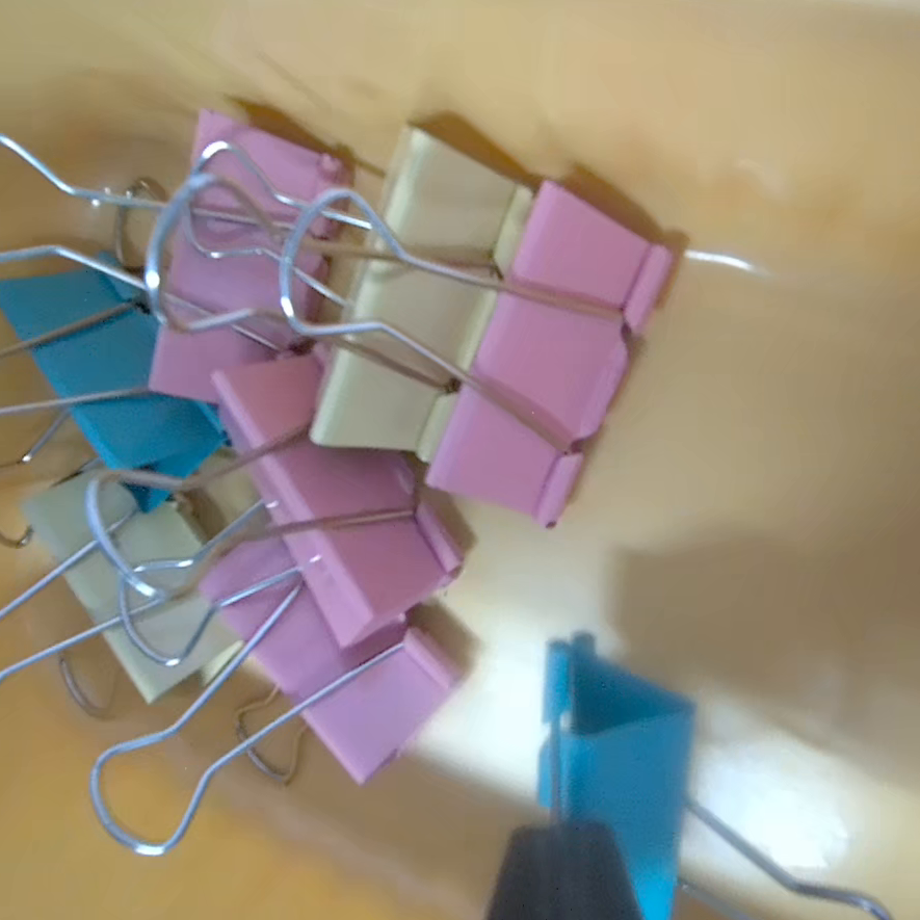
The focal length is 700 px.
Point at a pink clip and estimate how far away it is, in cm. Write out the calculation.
Pixel: (376, 567)
Endpoints: (271, 360), (406, 610)
Span in pixels = sqrt((406 - 271)^2 + (610 - 360)^2) = 284 px
True span: about 5.3 cm
Distance = focal length * true span / span in pixels = 700 * 5.3 / 284 = 13.1 cm
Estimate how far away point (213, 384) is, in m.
0.145
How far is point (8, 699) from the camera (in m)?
0.160
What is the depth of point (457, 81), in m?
0.098
